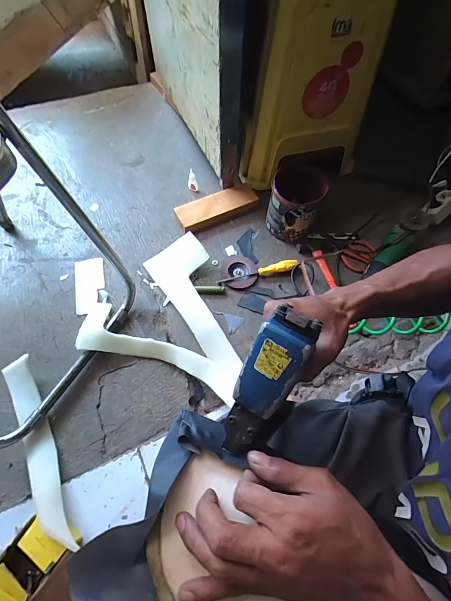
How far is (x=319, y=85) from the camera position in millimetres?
752

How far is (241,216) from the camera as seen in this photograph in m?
0.911

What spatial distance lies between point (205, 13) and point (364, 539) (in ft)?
2.680

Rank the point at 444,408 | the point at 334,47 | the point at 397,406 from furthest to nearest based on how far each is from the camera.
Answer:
the point at 334,47, the point at 397,406, the point at 444,408

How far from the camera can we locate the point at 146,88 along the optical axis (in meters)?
1.132

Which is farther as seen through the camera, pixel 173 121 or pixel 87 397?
pixel 173 121

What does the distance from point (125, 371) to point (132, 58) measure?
4.060ft

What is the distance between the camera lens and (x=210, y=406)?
0.694 metres

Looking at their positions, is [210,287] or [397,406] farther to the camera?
[210,287]

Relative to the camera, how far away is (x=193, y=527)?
249 mm

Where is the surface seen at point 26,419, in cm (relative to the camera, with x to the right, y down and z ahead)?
(-39.9, 24.0, 64.2)

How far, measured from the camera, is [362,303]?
35.1 cm

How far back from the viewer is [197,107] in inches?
33.52

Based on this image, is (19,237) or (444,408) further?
(19,237)

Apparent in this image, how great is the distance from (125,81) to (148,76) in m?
0.253

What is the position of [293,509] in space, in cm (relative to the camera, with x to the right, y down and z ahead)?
(5.0, 15.3, 23.4)

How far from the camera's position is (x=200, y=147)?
97.4cm

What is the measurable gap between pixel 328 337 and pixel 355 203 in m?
0.778

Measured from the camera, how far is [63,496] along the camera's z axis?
593mm

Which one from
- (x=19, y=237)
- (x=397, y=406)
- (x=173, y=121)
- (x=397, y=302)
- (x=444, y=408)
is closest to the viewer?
(x=444, y=408)

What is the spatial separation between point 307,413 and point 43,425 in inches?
21.46

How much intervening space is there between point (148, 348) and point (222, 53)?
0.613 meters

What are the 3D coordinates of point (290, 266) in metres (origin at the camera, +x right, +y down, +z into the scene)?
(0.169, -0.087, 0.828)
